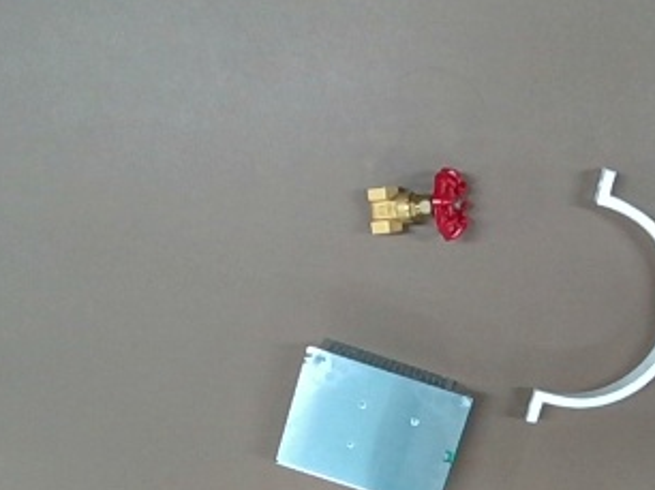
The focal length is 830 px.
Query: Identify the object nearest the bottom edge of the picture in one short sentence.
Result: It is a silver metal box-like unit, possibly a power supply.
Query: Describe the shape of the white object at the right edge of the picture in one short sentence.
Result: It is a curved arc with a bent tab at each end.
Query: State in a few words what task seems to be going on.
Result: Possibly picking or sorting hardware parts.
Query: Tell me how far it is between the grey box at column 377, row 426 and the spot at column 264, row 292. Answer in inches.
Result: Approximately 5.5 in.
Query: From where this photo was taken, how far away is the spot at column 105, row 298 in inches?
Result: Approximately 27.1 in.
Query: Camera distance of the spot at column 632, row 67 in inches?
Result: Approximately 23.4 in.
